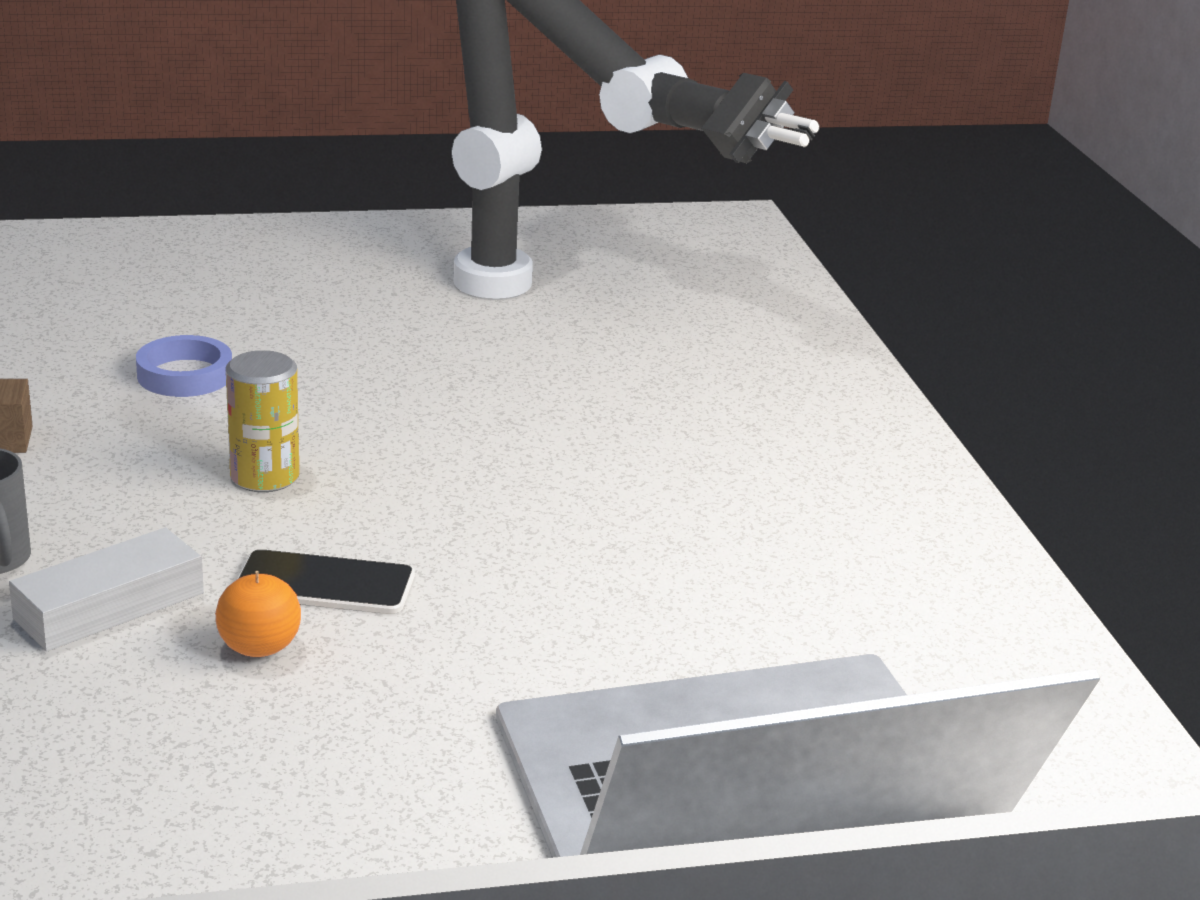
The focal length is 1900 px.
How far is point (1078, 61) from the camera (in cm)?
554.6
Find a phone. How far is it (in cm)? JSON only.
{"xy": [336, 580], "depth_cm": 166.8}
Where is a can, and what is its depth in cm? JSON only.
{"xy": [263, 420], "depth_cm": 176.9}
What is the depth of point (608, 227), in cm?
244.6
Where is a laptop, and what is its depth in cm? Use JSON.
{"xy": [778, 753], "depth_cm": 123.6}
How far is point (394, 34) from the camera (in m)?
5.217
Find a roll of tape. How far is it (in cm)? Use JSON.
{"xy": [183, 379], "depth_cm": 196.2}
